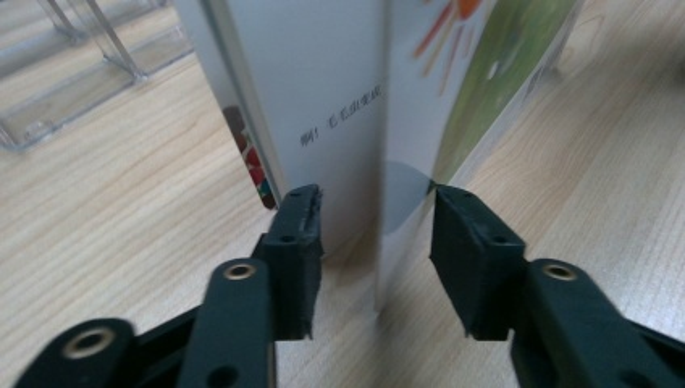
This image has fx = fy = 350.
Q: distance the point at <63, 42> and the point at <627, 270>
Give it in inches. Leave out the unit.
A: 15
Q: distance the point at <482, 156> and the point at <648, 309>
Give it in inches. Leave out the unit.
A: 3
Q: distance the point at <47, 151> and the point at <493, 320>
Give it in inches. Leave out the unit.
A: 9
Q: Depth comparison between the point at <627, 270> and the point at <493, 320>: which is farther?
A: point at <627, 270>
Q: For this image, determine the depth of the point at <63, 42>. Give it in inches. Leave out the unit.
A: 11
Q: Compute the depth of the point at <118, 84> in camera coordinates. Give it in inches. Leave out the unit.
A: 9
